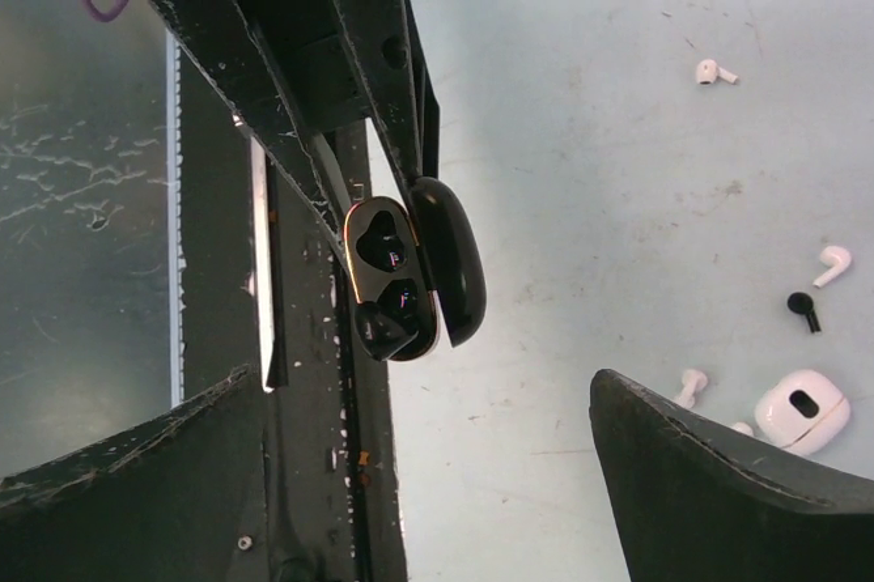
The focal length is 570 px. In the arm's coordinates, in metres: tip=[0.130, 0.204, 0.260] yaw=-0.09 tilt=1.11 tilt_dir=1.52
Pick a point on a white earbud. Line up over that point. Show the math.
White earbud: pixel (836, 258)
Going straight down, the gripper lands at: (458, 419)
Error right in the picture ≈ 0.263 m
Error up in the picture ≈ 0.105 m
Picture right, in the arm's axes = (cos(yaw), sin(yaw)) = (cos(-0.09), sin(-0.09)) = (0.996, -0.090)
Picture up, in the arm's axes = (-sin(yaw), cos(yaw)) = (0.090, 0.996)
Move = error right × picture right + error up × picture up = 0.263 × (0.996, -0.090) + 0.105 × (0.090, 0.996) = (0.271, 0.081) m
New position = tip + move = (0.130, 0.204) + (0.271, 0.081) = (0.401, 0.285) m
Length of the move = √(0.271² + 0.081²) = 0.283 m
Already lined up (within 0.02 m)? 0.283 ≥ 0.02, so no
